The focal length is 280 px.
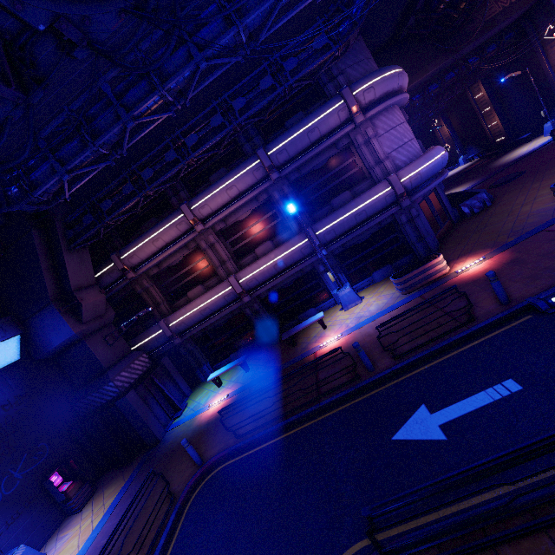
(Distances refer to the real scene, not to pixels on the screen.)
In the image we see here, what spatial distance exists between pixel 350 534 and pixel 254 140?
15.4 meters

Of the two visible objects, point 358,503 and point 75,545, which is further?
point 75,545

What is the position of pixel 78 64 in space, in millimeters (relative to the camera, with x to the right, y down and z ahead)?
(-5956, -6371, 8305)

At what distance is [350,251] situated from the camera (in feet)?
52.0

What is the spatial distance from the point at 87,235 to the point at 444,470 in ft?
50.9

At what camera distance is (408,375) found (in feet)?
26.5

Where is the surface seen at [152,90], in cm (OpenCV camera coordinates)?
(-337, -503, 747)

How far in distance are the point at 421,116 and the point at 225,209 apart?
22.2 m

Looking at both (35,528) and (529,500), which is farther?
(35,528)

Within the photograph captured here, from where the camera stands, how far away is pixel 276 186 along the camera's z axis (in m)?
15.0

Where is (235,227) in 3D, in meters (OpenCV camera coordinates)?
(-2.44, -2.90, 16.12)

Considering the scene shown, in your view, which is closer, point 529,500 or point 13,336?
point 529,500

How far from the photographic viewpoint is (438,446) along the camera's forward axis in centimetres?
574

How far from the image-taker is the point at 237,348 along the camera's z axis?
691 inches

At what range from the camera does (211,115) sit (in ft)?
38.7

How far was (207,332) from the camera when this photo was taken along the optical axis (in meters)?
17.6

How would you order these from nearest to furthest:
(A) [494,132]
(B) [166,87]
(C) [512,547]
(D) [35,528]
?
(C) [512,547]
(B) [166,87]
(D) [35,528]
(A) [494,132]

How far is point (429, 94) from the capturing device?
23891 mm

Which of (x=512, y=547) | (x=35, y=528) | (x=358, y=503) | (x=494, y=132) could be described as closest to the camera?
(x=512, y=547)

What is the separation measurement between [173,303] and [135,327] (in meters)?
2.92

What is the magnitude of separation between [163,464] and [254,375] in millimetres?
5137

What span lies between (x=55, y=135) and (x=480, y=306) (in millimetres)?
15831

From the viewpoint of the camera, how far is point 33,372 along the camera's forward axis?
1367 cm
